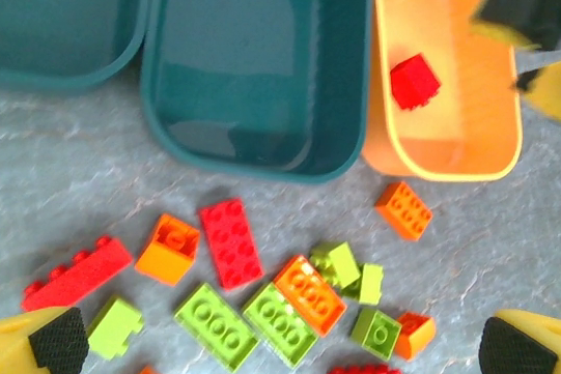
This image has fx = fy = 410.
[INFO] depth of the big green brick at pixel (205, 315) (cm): 30
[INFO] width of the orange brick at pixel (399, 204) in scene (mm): 35
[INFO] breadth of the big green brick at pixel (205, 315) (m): 0.03
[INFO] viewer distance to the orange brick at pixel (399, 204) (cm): 37
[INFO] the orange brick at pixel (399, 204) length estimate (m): 0.05
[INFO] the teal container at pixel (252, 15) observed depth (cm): 35
